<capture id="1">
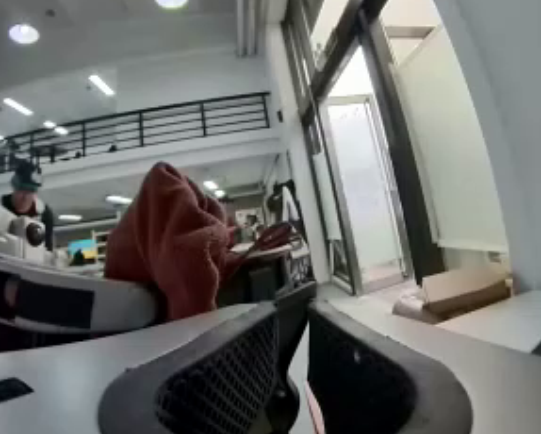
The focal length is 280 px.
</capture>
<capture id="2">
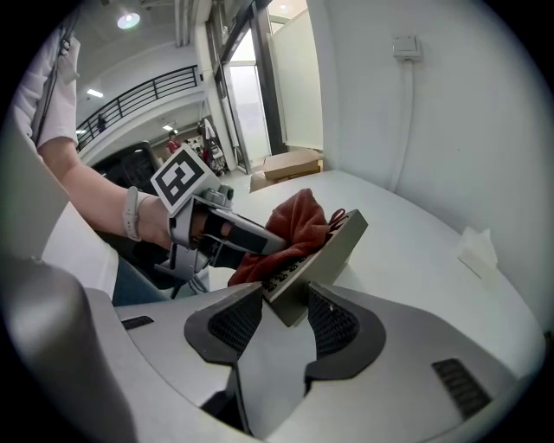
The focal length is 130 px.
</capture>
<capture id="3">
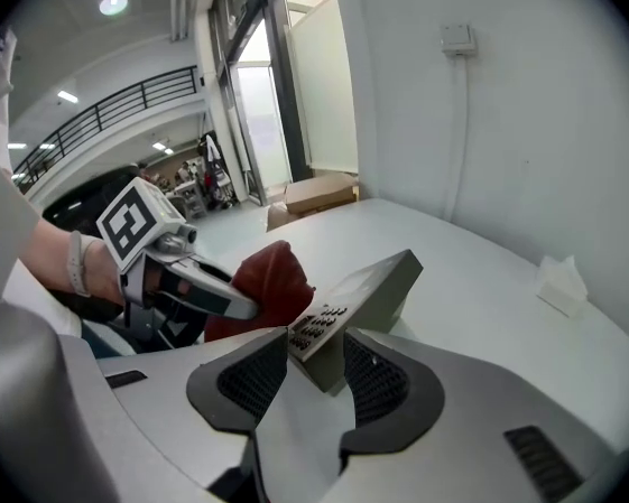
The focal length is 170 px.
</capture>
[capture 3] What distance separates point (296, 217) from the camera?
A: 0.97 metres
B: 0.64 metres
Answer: B
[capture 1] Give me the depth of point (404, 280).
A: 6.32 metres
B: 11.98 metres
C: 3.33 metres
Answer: C
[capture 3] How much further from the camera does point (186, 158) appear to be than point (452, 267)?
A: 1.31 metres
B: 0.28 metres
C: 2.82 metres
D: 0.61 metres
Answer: C
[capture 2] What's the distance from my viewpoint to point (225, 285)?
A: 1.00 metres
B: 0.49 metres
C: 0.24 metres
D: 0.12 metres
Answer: C
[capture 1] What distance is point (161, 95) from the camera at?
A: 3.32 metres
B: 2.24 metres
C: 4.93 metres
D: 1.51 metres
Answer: C
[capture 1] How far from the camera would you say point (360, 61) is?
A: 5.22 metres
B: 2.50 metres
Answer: B
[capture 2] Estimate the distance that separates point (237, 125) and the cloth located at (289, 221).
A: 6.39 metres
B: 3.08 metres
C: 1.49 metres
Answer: B
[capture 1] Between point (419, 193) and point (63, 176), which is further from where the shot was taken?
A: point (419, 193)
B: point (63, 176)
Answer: B
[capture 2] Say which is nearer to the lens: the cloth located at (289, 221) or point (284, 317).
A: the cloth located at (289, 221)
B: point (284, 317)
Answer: B
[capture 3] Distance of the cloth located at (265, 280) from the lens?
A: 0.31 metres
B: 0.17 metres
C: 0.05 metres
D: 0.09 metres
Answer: B
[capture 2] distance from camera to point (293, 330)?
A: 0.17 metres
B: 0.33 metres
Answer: A
